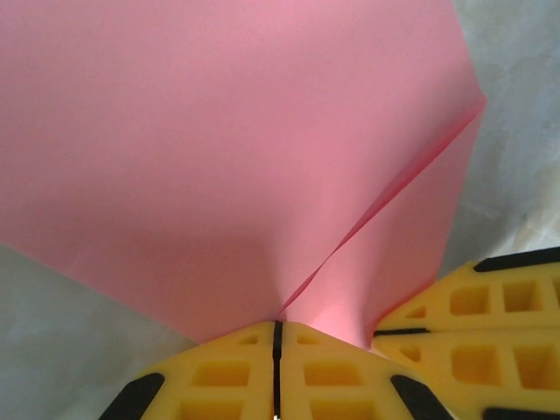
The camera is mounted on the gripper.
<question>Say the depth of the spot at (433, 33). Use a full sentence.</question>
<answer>The z-distance from the camera to the spot at (433, 33) is 0.085 m.</answer>
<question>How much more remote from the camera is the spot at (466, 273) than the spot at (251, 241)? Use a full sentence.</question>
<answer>The spot at (466, 273) is more remote from the camera than the spot at (251, 241) by 0.024 m.</answer>
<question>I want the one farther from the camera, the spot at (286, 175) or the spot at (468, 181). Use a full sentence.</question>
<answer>Between the spot at (286, 175) and the spot at (468, 181), the more distant from the lens is the spot at (468, 181).</answer>
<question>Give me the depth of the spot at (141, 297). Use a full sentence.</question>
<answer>From the lens, the spot at (141, 297) is about 0.072 m away.</answer>
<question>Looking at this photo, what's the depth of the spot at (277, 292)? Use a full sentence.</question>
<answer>From where the picture was taken, the spot at (277, 292) is about 0.089 m away.</answer>
